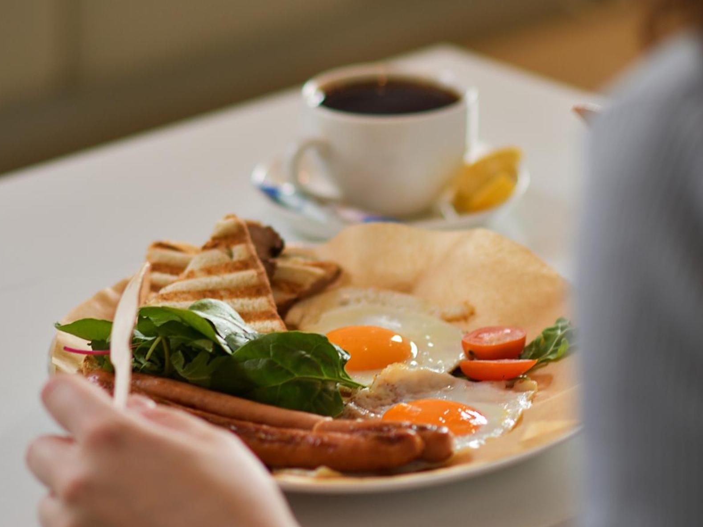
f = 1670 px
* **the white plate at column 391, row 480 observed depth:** 74.1cm
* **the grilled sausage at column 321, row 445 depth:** 74.9cm
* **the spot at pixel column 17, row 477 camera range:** 82.4cm
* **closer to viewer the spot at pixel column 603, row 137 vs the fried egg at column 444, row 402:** the spot at pixel column 603, row 137
